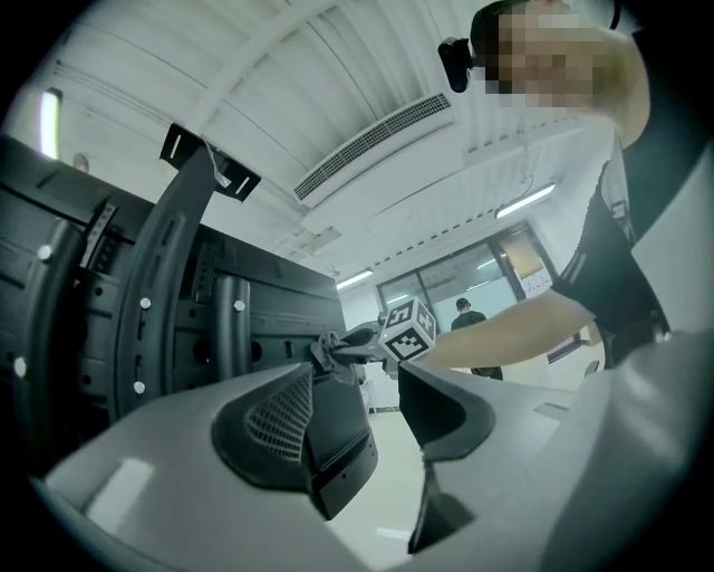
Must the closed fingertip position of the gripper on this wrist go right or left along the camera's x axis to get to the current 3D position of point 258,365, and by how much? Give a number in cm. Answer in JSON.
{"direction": "left", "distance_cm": 15.2}

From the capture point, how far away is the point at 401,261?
134.58 inches

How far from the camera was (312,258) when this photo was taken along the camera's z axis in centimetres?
248.0

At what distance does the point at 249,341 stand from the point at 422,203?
2522 millimetres

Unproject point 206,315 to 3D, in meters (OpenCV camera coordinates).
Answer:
(-0.198, 0.045, 0.178)

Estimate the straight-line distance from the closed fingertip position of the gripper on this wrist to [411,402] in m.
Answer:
0.041

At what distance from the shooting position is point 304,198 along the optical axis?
4.279 ft

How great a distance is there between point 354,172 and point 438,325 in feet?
10.019

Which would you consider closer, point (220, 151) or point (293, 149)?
point (220, 151)

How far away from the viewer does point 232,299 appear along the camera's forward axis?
17.9cm

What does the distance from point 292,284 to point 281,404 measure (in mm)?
449

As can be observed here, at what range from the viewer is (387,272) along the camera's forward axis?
3687mm

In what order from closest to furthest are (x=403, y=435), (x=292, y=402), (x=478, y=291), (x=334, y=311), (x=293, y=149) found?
1. (x=292, y=402)
2. (x=334, y=311)
3. (x=293, y=149)
4. (x=403, y=435)
5. (x=478, y=291)

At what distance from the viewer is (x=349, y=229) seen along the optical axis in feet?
6.104

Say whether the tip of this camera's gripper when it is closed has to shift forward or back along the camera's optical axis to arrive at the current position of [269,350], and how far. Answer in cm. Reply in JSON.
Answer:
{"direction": "forward", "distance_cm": 13.1}

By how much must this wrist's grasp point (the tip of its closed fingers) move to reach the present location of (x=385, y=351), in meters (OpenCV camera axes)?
(0.039, 0.060, 0.150)

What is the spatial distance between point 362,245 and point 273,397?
2.835m

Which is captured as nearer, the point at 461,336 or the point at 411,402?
the point at 411,402

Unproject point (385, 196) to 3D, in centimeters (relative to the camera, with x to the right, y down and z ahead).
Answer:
(27.6, -82.0, 150.5)

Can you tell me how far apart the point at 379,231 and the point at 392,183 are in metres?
1.201

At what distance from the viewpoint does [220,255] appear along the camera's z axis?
1.022ft

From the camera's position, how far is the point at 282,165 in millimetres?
1261

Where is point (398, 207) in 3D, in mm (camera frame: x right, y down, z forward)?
(476, -841, 1787)

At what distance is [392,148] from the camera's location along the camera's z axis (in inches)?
42.36

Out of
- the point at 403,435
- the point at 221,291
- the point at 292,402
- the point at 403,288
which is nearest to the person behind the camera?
the point at 292,402

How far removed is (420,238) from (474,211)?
1.115m

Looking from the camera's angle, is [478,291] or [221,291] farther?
[478,291]
